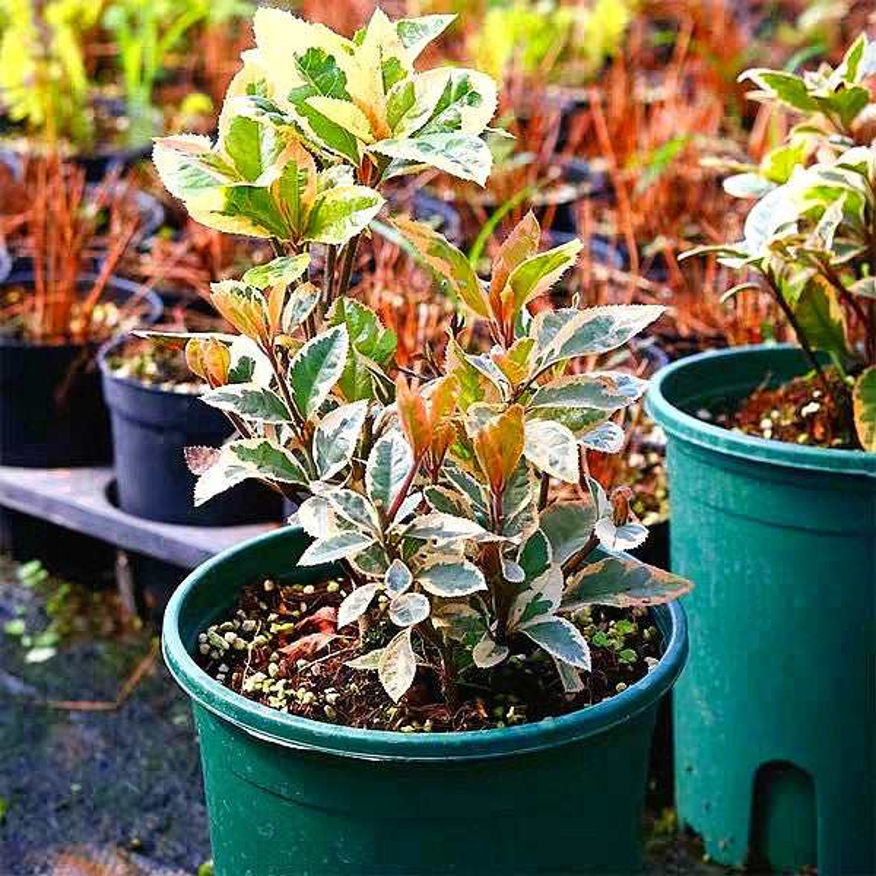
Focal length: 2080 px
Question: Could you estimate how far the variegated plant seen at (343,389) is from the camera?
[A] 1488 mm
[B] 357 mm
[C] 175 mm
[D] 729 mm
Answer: D

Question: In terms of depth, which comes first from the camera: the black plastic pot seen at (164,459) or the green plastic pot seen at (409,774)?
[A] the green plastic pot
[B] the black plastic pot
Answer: A

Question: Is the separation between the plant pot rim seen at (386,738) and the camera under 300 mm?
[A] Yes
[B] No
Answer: B

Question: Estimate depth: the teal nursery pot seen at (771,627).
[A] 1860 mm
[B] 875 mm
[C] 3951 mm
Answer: B

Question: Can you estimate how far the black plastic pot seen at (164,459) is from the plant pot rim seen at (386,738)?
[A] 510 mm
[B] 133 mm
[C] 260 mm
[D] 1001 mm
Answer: A

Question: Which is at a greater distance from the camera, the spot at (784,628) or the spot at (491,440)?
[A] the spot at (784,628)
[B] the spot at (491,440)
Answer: A

